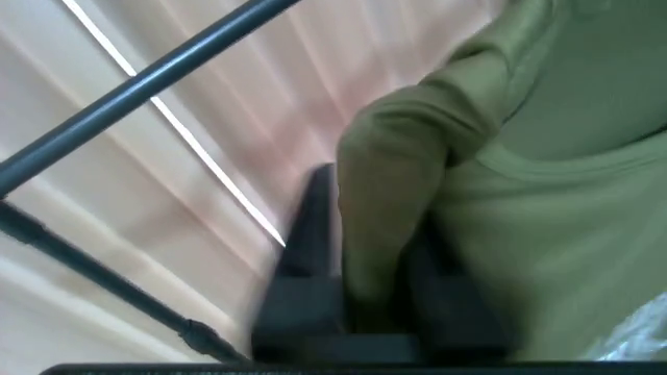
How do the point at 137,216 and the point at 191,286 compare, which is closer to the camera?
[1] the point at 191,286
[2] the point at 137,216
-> [2] the point at 137,216
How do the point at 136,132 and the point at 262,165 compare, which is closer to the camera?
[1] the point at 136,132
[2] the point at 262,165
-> [1] the point at 136,132
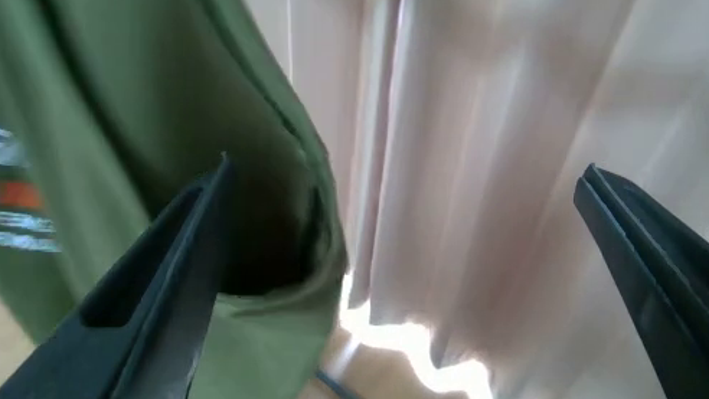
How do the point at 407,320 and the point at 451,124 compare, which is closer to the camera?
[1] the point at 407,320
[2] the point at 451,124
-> [2] the point at 451,124
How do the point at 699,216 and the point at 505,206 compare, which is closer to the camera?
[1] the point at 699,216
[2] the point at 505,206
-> [1] the point at 699,216
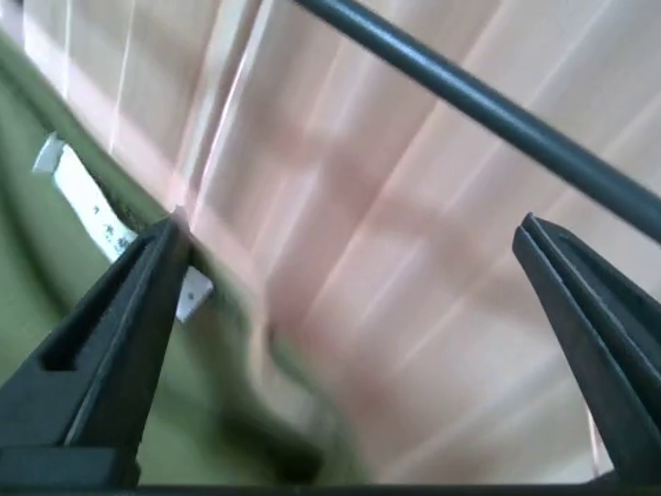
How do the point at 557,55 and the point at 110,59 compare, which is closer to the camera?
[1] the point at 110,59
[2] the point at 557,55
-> [2] the point at 557,55
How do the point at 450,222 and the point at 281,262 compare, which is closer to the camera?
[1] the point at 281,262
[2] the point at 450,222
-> [2] the point at 450,222
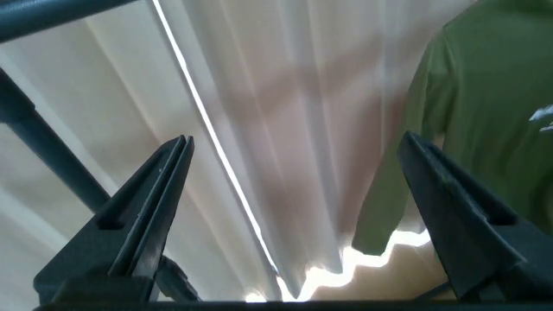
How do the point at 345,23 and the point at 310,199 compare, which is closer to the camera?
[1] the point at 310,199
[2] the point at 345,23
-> [2] the point at 345,23
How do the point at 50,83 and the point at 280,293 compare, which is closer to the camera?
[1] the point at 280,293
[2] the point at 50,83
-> [2] the point at 50,83
